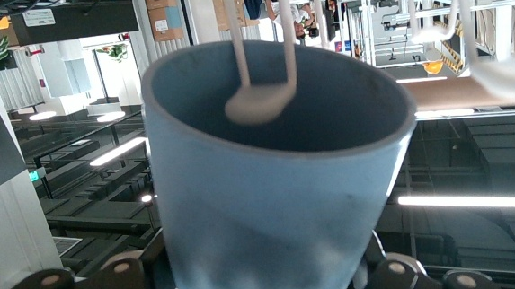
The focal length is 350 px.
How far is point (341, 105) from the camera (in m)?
0.124
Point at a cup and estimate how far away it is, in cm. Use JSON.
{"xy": [270, 208], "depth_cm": 7.5}
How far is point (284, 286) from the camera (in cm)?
8.8
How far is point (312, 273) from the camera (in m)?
0.089
